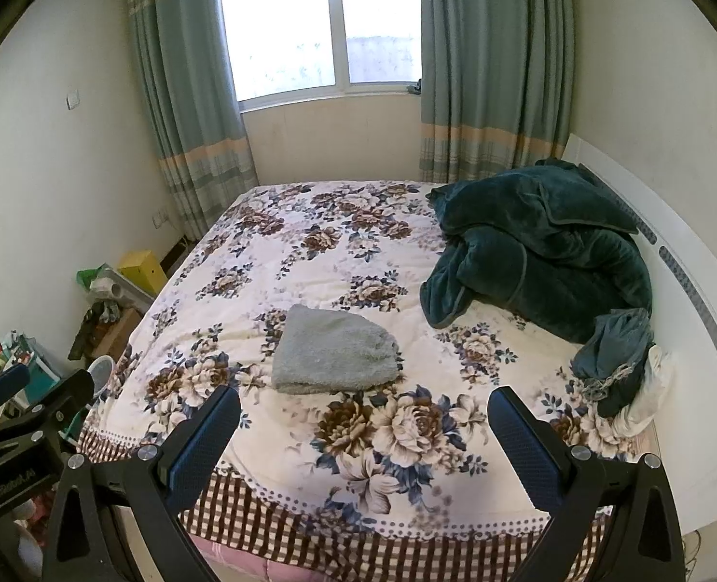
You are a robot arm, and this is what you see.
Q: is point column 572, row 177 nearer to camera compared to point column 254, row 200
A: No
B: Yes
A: B
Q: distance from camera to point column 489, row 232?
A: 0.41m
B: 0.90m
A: B
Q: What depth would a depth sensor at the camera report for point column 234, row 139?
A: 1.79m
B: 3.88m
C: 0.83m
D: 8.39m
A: A
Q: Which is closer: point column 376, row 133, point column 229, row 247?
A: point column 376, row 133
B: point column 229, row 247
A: B
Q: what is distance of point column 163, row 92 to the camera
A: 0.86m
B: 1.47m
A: B
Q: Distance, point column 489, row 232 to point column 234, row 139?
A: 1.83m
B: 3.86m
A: A
